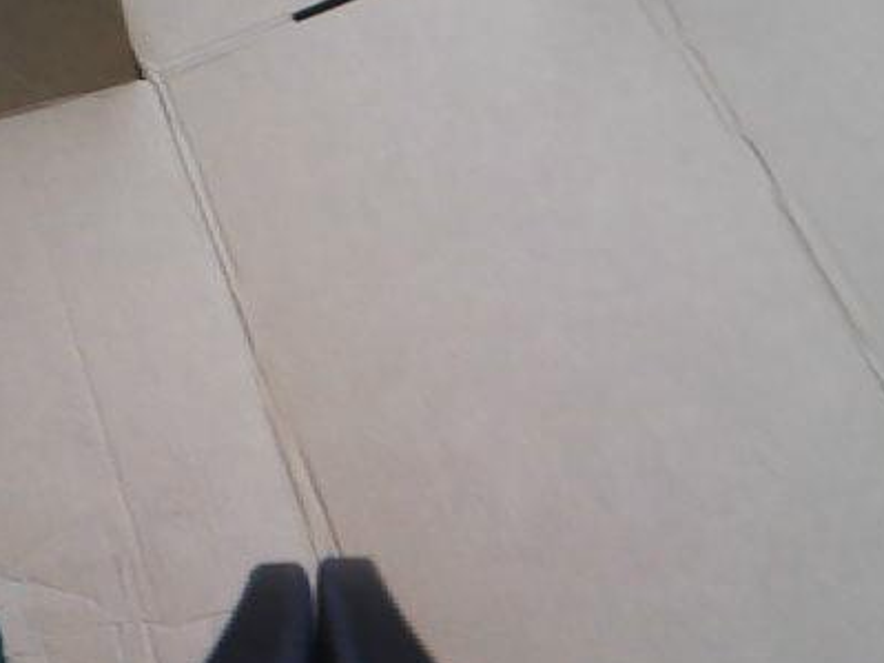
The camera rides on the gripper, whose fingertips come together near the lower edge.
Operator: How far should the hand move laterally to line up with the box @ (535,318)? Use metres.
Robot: Around 0.08 metres right.
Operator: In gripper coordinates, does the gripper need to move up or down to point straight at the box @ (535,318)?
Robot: Move the gripper down.
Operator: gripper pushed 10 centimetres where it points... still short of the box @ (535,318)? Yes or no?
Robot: Yes.
